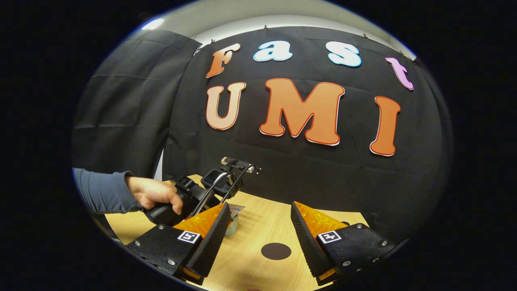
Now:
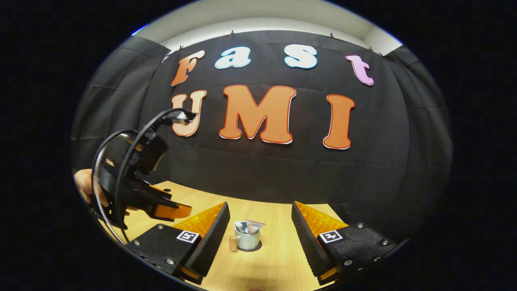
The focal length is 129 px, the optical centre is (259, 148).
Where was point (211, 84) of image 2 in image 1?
[250, 76]
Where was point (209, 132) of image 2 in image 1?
[248, 127]
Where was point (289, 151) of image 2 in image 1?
[334, 153]
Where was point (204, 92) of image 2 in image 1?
[243, 84]
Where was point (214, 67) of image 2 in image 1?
[252, 59]
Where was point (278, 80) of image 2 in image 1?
[325, 76]
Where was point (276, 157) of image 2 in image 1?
[320, 160]
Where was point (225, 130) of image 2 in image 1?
[266, 126]
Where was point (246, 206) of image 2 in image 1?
[278, 208]
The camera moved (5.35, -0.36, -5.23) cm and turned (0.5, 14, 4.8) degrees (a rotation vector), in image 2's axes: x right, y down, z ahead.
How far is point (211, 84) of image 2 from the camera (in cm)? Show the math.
In image 1: (250, 76)
Lens distortion: too large to triangulate
Depth by eye ≈ 61.2 cm
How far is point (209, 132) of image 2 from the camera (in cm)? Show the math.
In image 1: (248, 127)
Lens distortion: small
Without the rotation = (248, 127) rotated by (-0.5, -14, -4.8) degrees = (213, 129)
Disparity in x = 213 - 209 = 4 px, too small to triangulate
Depth by eye ≈ 64.8 cm
